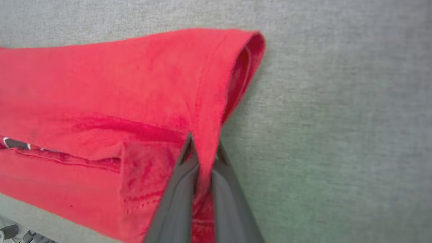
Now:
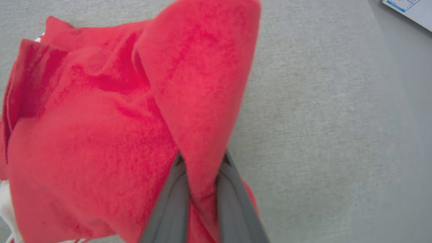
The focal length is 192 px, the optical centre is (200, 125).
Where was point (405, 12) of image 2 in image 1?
out of view
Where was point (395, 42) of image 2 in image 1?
out of view
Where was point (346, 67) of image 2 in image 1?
out of view
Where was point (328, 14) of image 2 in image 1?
out of view
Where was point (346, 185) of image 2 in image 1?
out of view
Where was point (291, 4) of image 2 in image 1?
out of view
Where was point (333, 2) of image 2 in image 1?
out of view
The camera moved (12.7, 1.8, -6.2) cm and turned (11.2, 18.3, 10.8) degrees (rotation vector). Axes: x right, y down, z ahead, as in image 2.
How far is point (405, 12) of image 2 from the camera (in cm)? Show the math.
Match in image 1: out of view, so can't triangulate
Depth ≈ 58.1 cm
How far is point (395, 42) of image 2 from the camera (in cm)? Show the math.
Match in image 1: out of view, so can't triangulate
Depth ≈ 60.0 cm
